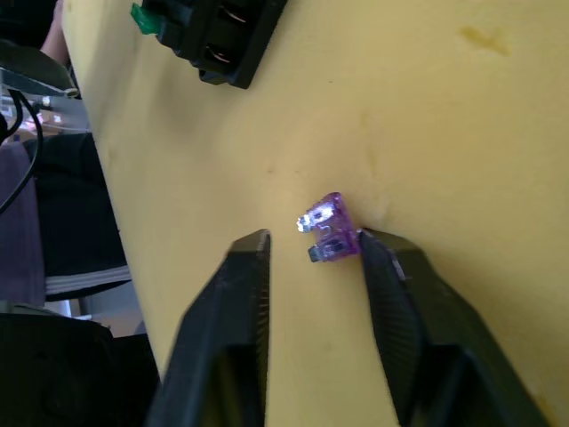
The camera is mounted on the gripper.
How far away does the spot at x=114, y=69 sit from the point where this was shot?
The depth is 26.3 cm.
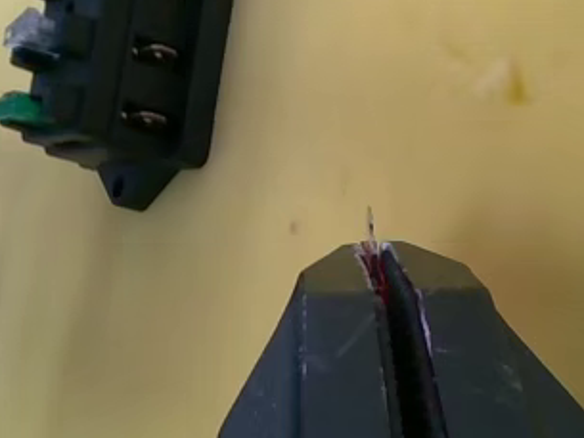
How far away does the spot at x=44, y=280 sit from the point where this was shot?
The depth is 22.0 cm.
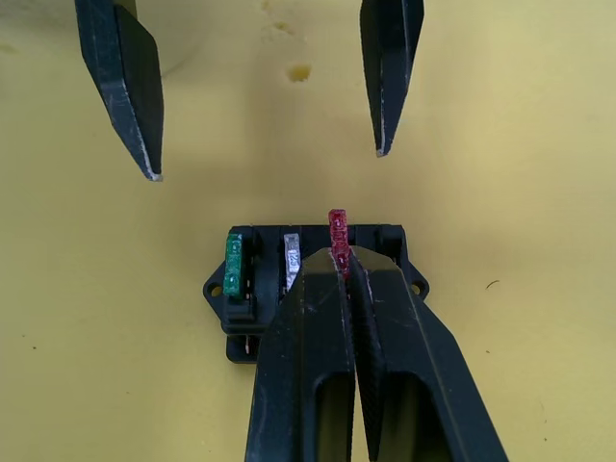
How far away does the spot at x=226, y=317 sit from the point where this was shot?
The depth is 12.4 cm.
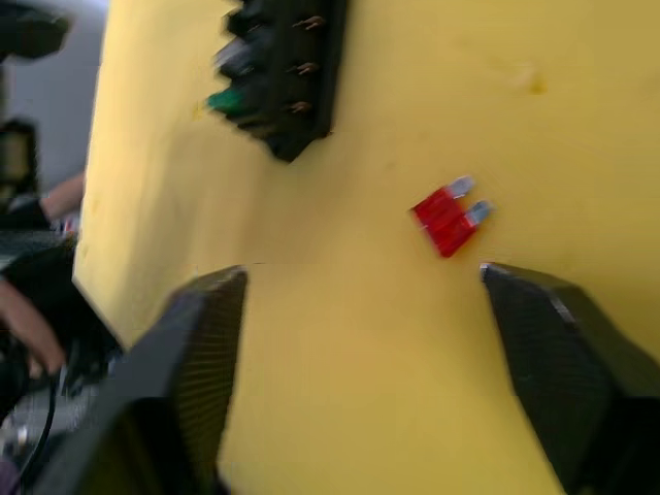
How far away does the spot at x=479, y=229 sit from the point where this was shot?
The depth is 10.4 cm.
